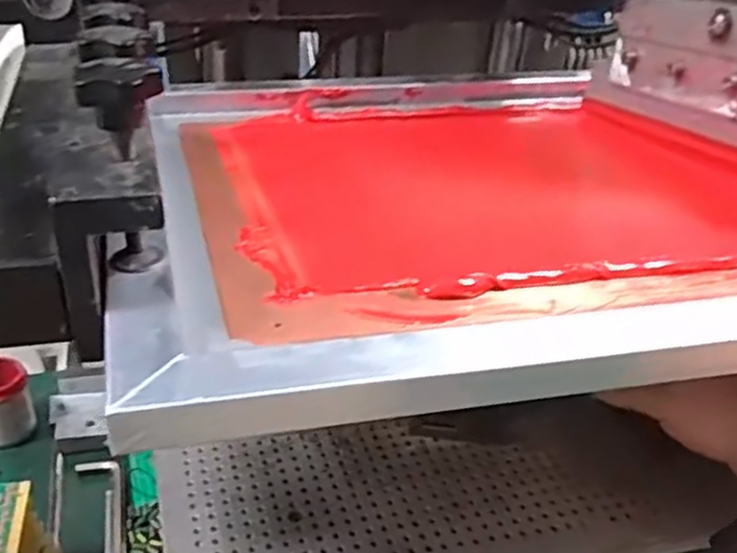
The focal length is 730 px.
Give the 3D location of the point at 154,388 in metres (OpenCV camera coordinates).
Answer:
(-0.076, 0.040, 0.247)

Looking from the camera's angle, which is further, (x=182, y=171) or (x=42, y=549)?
(x=42, y=549)

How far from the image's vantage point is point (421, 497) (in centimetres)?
45.4

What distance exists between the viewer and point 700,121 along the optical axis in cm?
51.8

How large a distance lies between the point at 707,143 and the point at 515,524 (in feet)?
0.917

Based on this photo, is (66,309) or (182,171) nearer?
(66,309)

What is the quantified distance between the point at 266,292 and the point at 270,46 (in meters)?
0.570

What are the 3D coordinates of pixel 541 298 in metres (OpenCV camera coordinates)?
(0.080, 0.013, 0.358)

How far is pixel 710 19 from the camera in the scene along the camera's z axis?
1.643ft

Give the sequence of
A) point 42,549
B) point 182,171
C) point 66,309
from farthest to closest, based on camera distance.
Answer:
point 42,549, point 182,171, point 66,309

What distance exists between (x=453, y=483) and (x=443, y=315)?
172 millimetres

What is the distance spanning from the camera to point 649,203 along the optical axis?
497 millimetres

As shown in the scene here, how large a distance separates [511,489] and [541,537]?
0.126 ft

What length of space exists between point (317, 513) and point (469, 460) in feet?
0.376

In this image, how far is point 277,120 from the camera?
58.7cm

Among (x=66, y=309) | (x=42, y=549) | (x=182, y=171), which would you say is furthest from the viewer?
(x=42, y=549)

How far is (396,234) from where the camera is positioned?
42.1 centimetres

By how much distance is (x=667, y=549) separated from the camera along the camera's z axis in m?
0.429

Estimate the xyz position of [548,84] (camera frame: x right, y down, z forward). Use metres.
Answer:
(0.157, -0.167, 0.707)

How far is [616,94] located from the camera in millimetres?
597

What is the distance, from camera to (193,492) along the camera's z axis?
0.438 meters

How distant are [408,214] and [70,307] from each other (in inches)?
8.59
